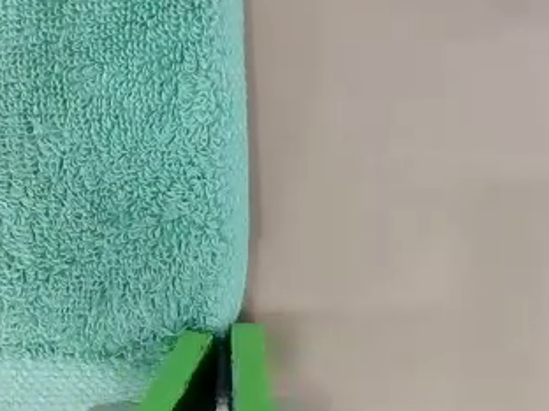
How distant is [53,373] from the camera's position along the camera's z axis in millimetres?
143

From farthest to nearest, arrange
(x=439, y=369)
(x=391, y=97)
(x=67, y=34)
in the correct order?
1. (x=439, y=369)
2. (x=391, y=97)
3. (x=67, y=34)

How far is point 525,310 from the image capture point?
0.170 m

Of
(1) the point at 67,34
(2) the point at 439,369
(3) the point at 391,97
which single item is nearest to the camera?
(1) the point at 67,34

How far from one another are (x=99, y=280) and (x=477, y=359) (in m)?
0.105

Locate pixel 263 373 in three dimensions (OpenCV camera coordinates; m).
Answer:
(-0.002, 0.034, 0.127)

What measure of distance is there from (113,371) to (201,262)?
34 mm

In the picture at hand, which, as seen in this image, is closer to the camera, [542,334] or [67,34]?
[67,34]

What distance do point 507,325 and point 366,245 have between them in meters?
0.052

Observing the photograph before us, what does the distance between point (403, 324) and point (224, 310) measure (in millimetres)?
48

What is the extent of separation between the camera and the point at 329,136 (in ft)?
0.482

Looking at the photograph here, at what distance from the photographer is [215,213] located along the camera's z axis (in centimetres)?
14.3

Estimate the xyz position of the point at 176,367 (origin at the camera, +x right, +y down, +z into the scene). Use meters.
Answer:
(-0.020, 0.034, 0.130)

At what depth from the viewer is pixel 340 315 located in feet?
0.521

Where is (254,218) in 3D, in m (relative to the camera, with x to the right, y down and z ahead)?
(-0.005, 0.003, 0.148)

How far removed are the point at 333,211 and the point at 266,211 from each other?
16 millimetres

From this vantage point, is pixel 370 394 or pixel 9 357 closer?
pixel 9 357

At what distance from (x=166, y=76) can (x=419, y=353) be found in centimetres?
9.8

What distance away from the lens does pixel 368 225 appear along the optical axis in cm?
15.4

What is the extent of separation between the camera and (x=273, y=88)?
0.142m

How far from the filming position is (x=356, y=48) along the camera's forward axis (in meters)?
0.143

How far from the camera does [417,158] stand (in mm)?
153
